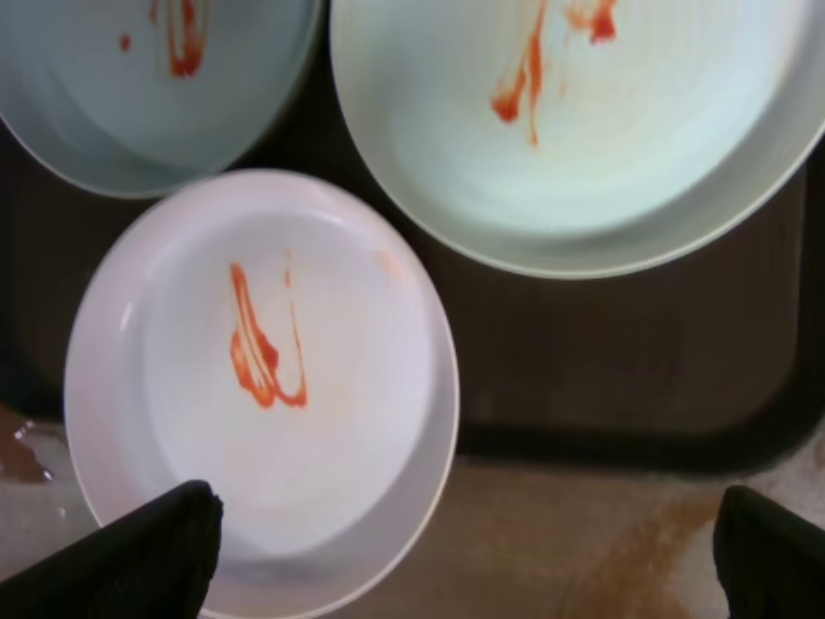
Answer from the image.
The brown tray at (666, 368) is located 151 millimeters from the end effector's fingertips.
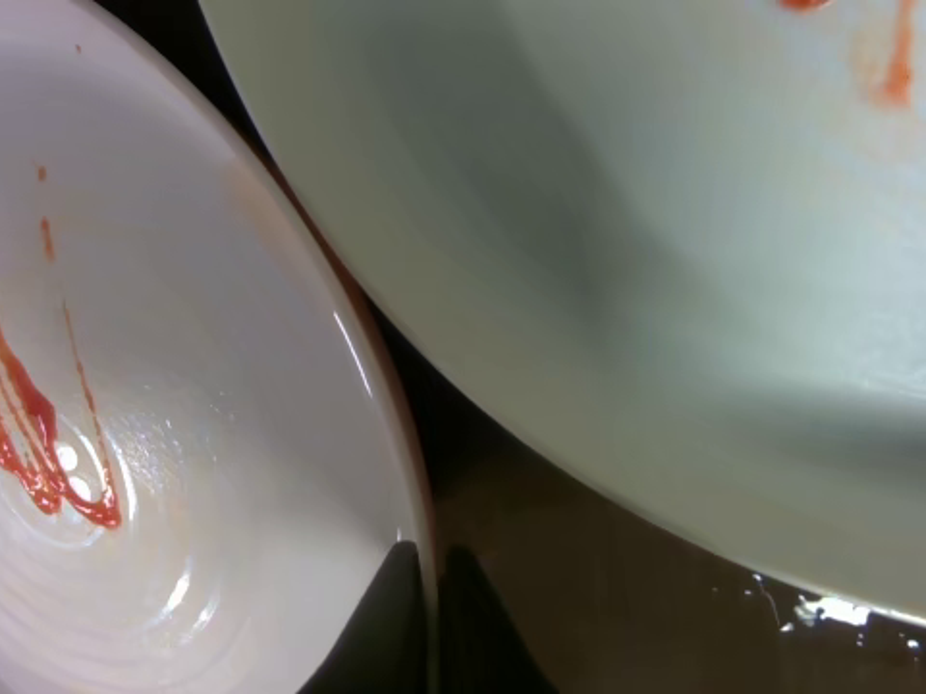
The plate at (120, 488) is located 68 millimeters from the end effector's fingertips.
